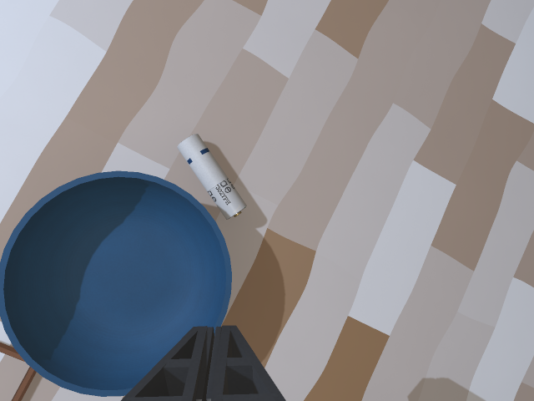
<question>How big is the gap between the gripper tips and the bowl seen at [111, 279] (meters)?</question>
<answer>About 0.111 m</answer>
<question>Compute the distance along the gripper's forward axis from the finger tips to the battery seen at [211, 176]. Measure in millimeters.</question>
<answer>About 105 mm</answer>
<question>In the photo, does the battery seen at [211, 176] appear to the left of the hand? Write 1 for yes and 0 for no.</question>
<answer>1</answer>
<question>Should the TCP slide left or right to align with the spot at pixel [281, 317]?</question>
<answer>Right</answer>
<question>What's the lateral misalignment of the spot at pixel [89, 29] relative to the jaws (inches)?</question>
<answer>Left by 3.3 in</answer>
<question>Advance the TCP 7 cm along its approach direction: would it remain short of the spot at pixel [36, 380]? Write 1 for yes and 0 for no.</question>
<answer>0</answer>
